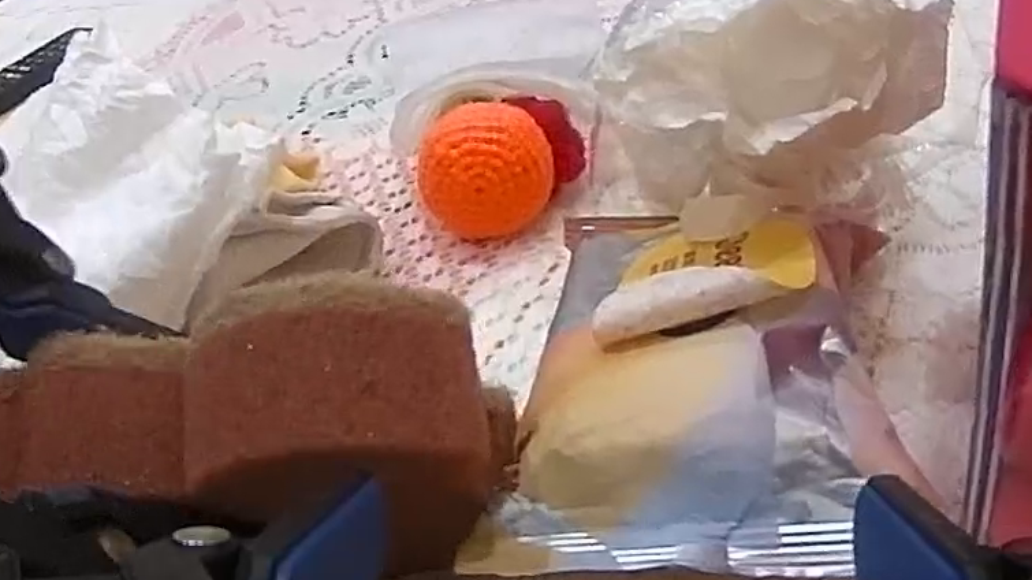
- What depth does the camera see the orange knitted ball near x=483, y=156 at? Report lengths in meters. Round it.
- The depth is 0.29 m.
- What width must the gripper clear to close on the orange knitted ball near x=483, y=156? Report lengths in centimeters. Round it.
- My estimate is 4 cm.
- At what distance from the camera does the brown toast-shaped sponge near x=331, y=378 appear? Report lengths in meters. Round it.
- 0.16 m.
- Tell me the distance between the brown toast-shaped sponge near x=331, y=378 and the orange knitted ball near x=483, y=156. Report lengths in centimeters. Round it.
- About 14 cm.
